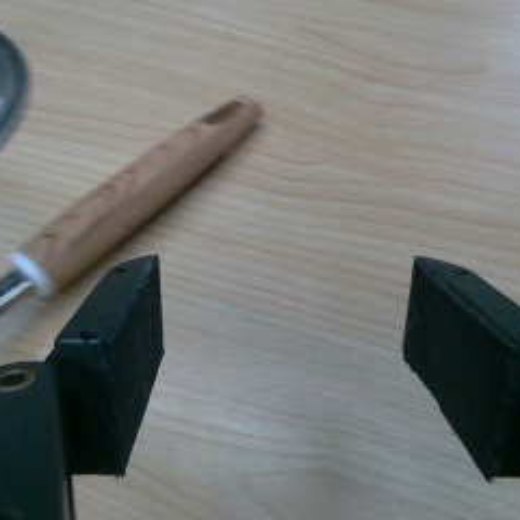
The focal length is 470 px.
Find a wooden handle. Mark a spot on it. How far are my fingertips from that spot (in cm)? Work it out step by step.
Where the fingertips would meet: pixel (280, 295), depth ~ 11.2 cm
Wooden handle: pixel (76, 239), depth ~ 16.0 cm
Ahead = object depth - fingertip depth = 16.0 - 11.2 = 4.8 cm
Right of the fingertips ~ -6.6 cm
Down from the fingertips ~ -1.6 cm
Straight-line distance = sqrt(ahead**2 + right**2 + down**2) = sqrt(4.8**2 + (-6.6)**2 + (-1.6)**2) = 8.3 cm
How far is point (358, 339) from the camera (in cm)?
16.2
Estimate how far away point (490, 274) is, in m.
0.176
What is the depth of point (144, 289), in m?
0.089
